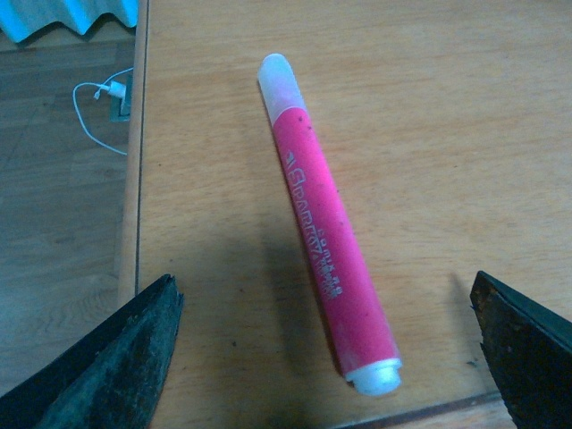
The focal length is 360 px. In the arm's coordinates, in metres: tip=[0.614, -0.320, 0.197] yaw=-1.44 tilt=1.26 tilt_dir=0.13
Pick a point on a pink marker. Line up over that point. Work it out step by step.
Pink marker: pixel (326, 224)
Spot straight below the gripper: (320, 288)
Error right in the picture ≈ 0.002 m
Error up in the picture ≈ 0.018 m
Picture right, in the arm's axes = (cos(yaw), sin(yaw)) = (cos(-1.44), sin(-1.44)) = (0.130, -0.991)
Picture up, in the arm's axes = (-sin(yaw), cos(yaw)) = (0.991, 0.130)
Move = error right × picture right + error up × picture up = 0.002 × (0.130, -0.991) + 0.018 × (0.991, 0.130) = (0.018, 0.000) m
New position = tip + move = (0.614, -0.320) + (0.018, 0.000) = (0.632, -0.320) m
Length of the move = √(0.018² + 0.000²) = 0.018 m
Lined up already (within 0.02 m)? 0.018 < 0.02, so yes
